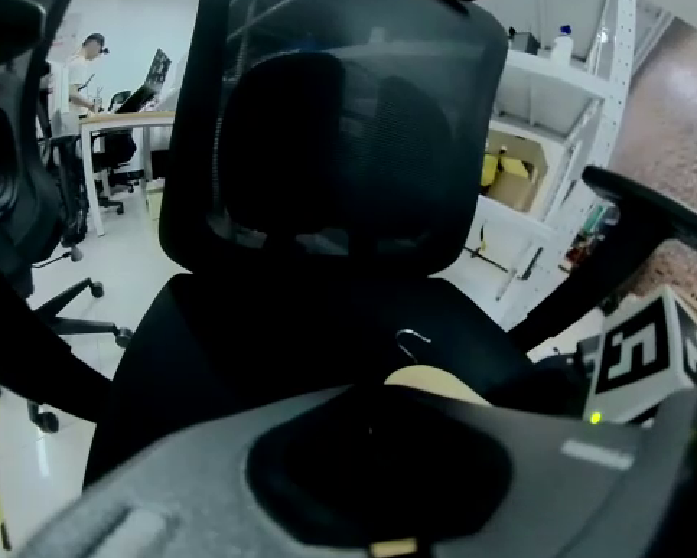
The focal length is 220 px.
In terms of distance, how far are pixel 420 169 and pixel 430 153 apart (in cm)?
2.9

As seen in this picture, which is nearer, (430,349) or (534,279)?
(430,349)

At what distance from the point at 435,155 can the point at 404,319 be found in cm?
24.0

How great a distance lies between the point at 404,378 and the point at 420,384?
0.055 ft

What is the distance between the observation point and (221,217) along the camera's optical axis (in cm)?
24.9

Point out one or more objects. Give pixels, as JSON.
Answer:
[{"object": "hanger", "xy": [446, 385]}]

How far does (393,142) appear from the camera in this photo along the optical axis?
25.9 cm

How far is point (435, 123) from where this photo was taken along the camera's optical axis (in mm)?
257

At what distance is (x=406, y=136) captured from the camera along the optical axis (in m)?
0.26

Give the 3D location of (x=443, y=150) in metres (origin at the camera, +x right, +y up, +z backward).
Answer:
(0.138, 0.190, -0.276)

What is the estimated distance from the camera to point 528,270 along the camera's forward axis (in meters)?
1.55

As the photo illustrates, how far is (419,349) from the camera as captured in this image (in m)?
0.24

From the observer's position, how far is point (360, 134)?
24.6 cm

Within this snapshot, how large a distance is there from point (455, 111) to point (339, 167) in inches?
7.82

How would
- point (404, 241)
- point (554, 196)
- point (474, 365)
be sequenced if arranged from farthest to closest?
point (554, 196) > point (404, 241) > point (474, 365)

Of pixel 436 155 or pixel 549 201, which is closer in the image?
pixel 436 155

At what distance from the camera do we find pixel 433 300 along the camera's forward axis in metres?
0.32

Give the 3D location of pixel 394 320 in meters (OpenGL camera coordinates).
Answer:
(0.060, -0.055, -0.276)
